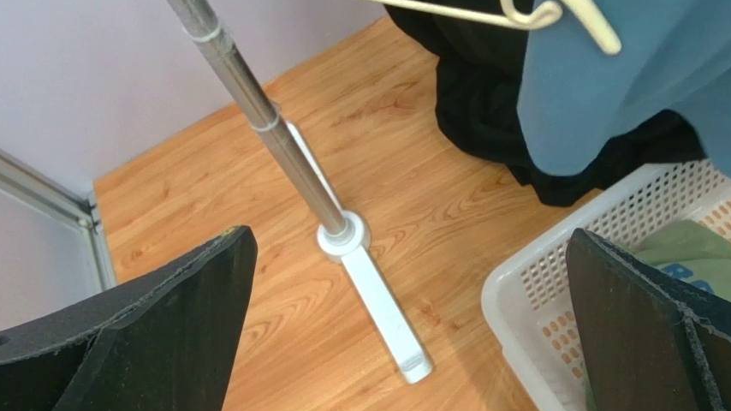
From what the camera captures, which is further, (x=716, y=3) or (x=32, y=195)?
(x=32, y=195)

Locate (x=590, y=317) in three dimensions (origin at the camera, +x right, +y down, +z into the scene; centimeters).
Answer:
(5.2, 2.6, 12.6)

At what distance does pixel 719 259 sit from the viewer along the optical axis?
49.4 cm

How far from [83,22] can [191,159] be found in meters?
0.224

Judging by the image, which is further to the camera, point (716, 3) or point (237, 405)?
point (237, 405)

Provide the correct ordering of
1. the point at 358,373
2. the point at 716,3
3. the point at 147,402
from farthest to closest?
the point at 358,373 > the point at 716,3 > the point at 147,402

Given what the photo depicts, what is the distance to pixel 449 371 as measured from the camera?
0.576 meters

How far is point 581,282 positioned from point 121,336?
0.326ft

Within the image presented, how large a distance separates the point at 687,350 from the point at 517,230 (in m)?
0.549

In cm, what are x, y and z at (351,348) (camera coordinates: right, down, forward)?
(-1.4, 15.4, 61.7)

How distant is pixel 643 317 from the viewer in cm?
9.6

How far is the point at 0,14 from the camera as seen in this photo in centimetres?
59.9

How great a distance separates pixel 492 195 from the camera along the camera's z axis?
0.643 metres

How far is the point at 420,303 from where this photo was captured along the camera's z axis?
61.5 cm

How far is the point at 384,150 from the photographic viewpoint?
28.02 inches

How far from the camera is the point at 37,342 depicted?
0.078 metres

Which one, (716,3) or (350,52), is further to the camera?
(350,52)

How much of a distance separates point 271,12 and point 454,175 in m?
0.325

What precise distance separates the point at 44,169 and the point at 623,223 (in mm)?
730

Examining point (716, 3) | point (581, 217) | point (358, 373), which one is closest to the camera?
point (716, 3)

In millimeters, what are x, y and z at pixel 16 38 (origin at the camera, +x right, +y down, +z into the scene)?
(-378, -183, 625)

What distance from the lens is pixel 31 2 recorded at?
60.1 cm

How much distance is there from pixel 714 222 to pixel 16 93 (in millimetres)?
796
